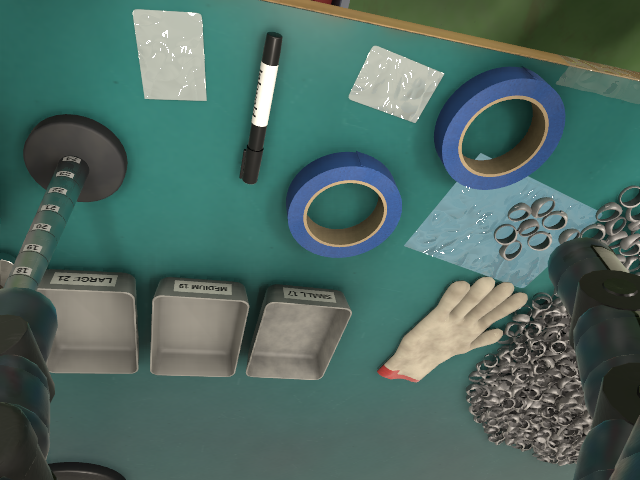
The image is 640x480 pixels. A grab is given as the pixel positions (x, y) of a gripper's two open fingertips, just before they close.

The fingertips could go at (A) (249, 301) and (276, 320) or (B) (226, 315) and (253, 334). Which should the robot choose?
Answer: B

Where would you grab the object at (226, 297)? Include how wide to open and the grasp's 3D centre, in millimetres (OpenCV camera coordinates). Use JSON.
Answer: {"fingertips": [[233, 302], [254, 305]], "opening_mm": 25, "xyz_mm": [-87, 74, 573]}

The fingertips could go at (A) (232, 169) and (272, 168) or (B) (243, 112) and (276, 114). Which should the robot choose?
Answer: B

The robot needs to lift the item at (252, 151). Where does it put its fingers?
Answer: [[239, 108], [280, 116]]

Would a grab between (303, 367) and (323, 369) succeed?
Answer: No

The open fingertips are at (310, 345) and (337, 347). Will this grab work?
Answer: Yes

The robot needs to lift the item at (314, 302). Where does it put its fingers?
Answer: [[313, 331], [344, 337]]

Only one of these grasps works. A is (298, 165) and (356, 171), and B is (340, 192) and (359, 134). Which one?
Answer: B

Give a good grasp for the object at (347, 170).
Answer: [[277, 220], [318, 209]]

